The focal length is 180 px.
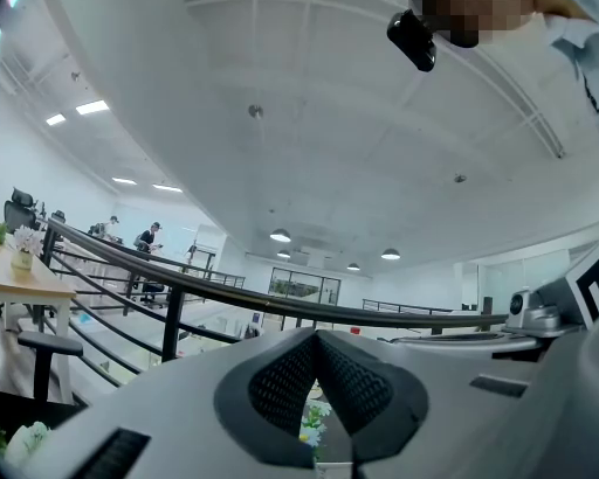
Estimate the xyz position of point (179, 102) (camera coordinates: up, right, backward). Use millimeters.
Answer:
(1667, -1514, -1649)

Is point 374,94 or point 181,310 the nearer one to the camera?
point 181,310

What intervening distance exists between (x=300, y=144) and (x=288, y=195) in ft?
5.367

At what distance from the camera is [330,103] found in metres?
2.186

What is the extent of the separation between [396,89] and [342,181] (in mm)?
2163

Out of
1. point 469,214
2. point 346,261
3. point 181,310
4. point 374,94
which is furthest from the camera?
point 346,261

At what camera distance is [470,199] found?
9.542ft

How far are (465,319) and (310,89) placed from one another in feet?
10.047

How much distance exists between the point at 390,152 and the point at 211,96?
302.3 centimetres

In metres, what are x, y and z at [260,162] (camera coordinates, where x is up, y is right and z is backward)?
(1.643, -0.861, -3.626)

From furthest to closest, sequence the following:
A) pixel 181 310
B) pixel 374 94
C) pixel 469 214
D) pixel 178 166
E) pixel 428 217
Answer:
pixel 428 217 > pixel 469 214 > pixel 178 166 > pixel 374 94 > pixel 181 310

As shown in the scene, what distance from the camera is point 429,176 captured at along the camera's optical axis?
9.475ft

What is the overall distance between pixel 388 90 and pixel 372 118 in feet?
1.654

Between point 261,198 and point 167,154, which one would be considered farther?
point 261,198

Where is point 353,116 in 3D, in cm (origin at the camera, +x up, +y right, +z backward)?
(189.8, 79.4, -229.5)

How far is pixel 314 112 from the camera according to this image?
239.2cm

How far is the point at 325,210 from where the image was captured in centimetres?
485.5

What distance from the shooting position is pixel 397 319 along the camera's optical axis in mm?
762

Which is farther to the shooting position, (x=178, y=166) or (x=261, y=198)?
(x=261, y=198)

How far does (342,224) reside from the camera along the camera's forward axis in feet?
17.516

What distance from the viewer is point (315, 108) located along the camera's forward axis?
2312 mm

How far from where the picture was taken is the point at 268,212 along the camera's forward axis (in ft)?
17.204

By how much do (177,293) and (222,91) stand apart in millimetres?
2961
